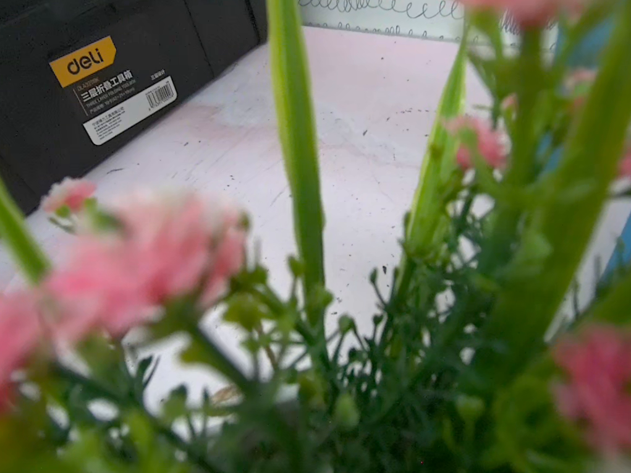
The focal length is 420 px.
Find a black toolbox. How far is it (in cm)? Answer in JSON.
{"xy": [67, 51], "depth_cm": 29.6}
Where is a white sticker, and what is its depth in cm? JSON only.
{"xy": [120, 118], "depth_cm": 34.6}
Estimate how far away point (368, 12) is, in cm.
44.7
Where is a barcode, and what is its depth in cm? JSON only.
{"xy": [161, 94], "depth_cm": 36.9}
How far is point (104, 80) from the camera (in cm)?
32.4
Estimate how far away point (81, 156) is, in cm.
33.0
